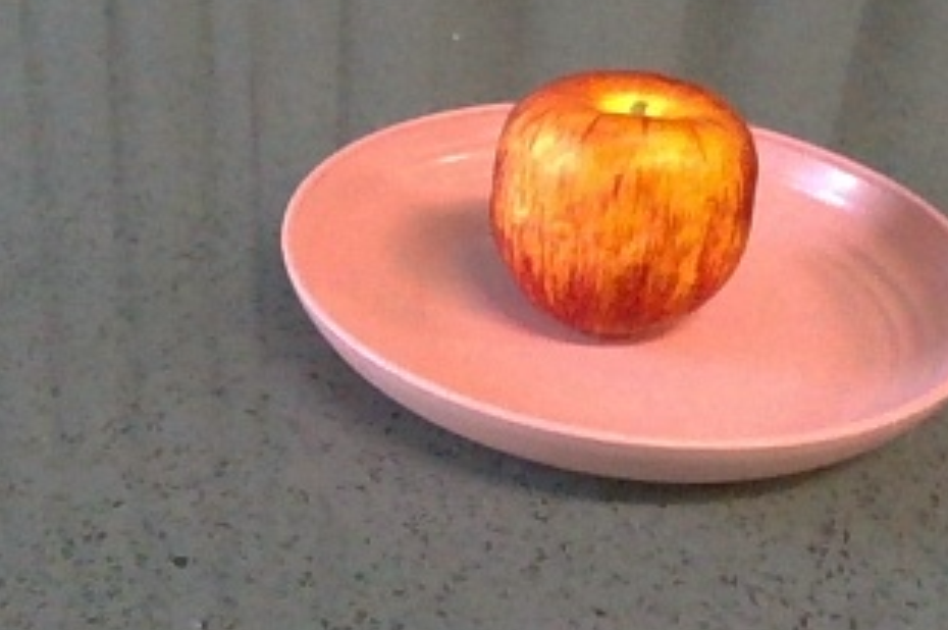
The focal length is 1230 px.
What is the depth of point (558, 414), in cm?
31.4
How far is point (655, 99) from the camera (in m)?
0.325
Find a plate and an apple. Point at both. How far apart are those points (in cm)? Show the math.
Plate: at (824, 371), depth: about 32.8 cm
Apple: at (619, 203), depth: about 30.4 cm
Offset across the image: about 7.5 cm
Depth offset = 32.8 - 30.4 = 2.4 cm
Straight-line distance = sqrt(offset across the image^2 + depth offset^2) = sqrt(7.5^2 + 2.4^2) = 7.9 cm
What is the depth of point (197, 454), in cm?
30.4
